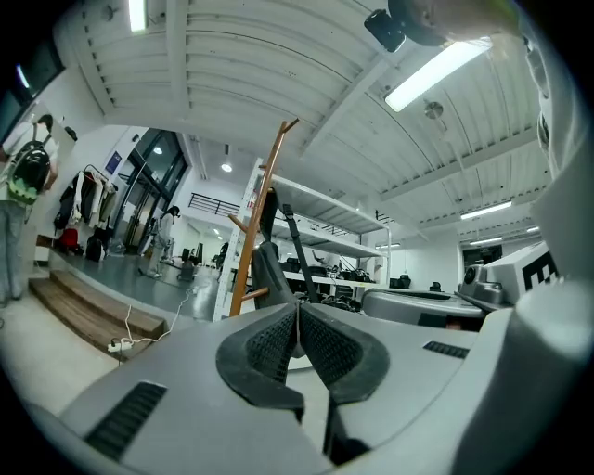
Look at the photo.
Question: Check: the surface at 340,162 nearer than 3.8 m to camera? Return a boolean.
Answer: True

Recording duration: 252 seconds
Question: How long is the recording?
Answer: 252 seconds

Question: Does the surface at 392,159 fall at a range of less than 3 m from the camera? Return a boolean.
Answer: True

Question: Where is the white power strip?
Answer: Next to the wooden steps

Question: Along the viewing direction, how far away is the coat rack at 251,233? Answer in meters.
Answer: 0.44 m.

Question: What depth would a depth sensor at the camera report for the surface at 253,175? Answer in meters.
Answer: 1.17 m.

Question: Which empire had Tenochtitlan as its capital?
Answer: The Aztec Empire

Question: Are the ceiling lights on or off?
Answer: On

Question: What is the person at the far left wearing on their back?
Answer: It is a black and green backpack.

